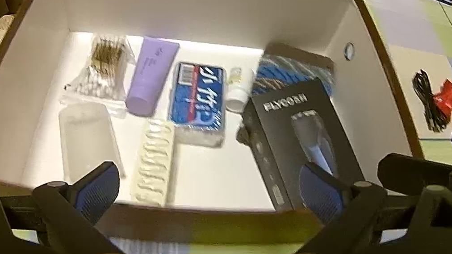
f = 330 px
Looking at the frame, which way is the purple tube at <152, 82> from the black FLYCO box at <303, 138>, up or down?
up
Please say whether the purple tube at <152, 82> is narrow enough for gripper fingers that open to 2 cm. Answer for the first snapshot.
no
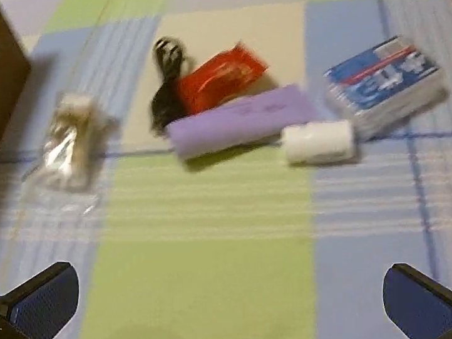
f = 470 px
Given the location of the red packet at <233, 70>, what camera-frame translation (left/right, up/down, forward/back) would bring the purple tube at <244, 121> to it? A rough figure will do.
1 cm left, 4 cm up and 3 cm forward
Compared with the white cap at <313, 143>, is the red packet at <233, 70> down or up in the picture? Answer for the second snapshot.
up
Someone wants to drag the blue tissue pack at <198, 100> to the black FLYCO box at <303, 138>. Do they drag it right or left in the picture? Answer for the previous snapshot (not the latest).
right
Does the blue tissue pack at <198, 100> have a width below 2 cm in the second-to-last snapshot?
no
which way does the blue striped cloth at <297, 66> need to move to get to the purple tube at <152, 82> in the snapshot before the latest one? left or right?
left
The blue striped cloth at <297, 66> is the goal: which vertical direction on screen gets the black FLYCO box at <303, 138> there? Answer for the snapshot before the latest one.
up
